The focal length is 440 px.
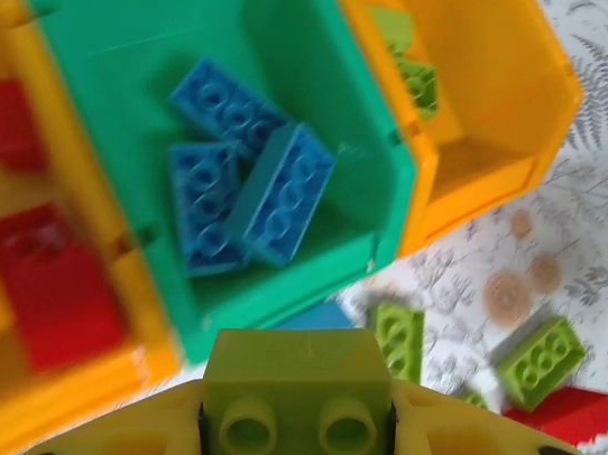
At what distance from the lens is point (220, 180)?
220 millimetres

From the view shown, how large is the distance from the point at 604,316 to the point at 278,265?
0.267 m

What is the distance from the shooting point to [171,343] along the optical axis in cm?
17.5

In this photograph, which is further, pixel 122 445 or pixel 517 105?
pixel 517 105

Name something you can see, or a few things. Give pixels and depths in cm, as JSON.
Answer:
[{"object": "lime brick", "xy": [295, 365], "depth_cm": 7.7}]

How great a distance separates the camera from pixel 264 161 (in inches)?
8.54

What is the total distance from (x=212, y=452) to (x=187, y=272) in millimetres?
135

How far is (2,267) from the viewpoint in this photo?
169 millimetres

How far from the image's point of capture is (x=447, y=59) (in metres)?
0.296

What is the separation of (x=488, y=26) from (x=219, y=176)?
182mm

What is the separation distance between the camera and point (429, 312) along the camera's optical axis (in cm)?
27.6

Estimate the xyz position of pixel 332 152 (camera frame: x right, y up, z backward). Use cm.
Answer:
(1.5, 3.9, -23.1)

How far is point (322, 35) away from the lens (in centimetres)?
20.0

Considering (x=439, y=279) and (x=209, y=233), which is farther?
(x=439, y=279)

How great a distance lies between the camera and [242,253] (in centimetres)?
21.3

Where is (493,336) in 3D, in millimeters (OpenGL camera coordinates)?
(125, -72, -290)

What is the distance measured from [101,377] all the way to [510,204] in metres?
0.280
